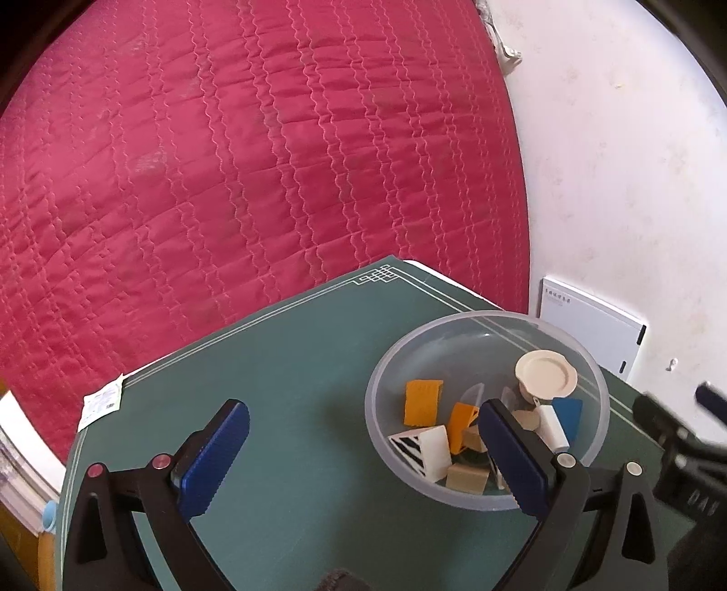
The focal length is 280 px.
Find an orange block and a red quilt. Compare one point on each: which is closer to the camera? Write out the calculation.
Orange block: at (422, 393), depth ≈ 23.9 cm
Red quilt: at (200, 161), depth ≈ 37.7 cm
Comparison: 23.9 < 37.7
Closer: orange block
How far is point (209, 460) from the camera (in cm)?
7.1
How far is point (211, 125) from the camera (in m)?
0.358
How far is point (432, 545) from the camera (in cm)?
14.8
